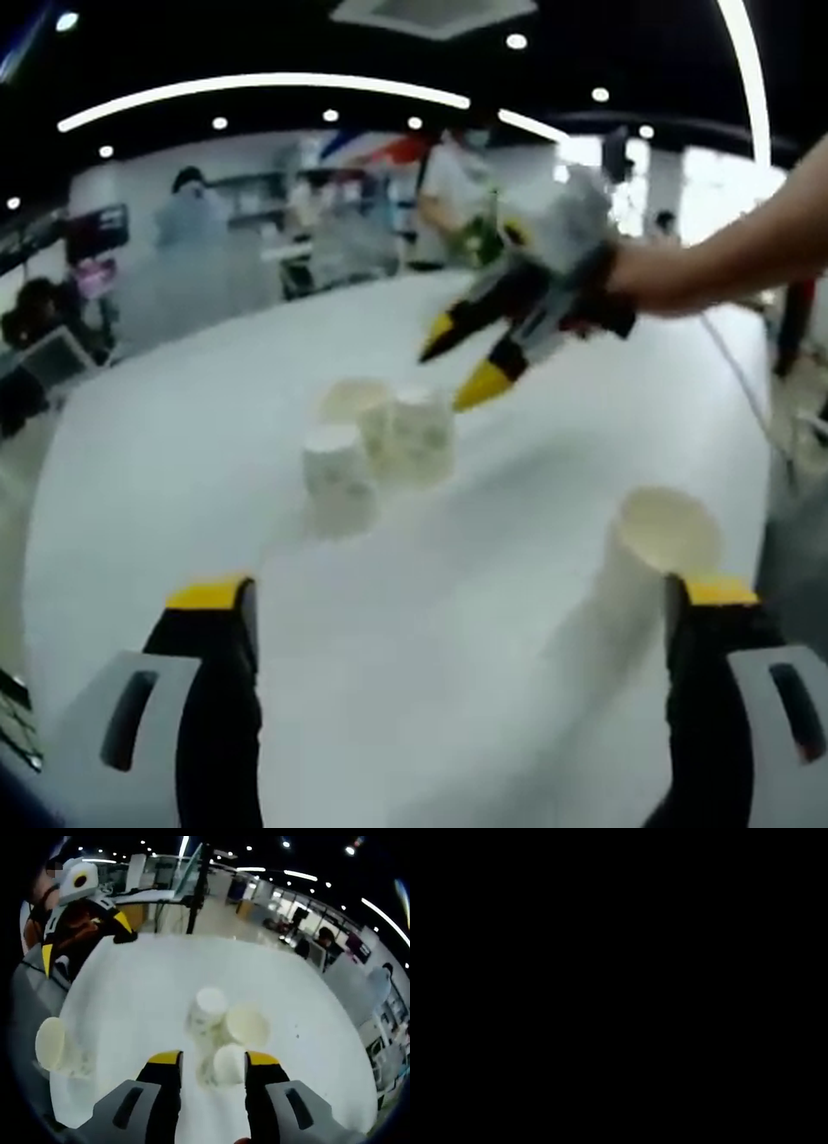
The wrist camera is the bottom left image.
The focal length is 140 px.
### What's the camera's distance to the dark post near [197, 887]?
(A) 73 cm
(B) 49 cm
B

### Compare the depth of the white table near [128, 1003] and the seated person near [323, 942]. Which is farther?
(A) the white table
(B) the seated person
B

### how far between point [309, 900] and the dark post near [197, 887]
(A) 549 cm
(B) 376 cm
A

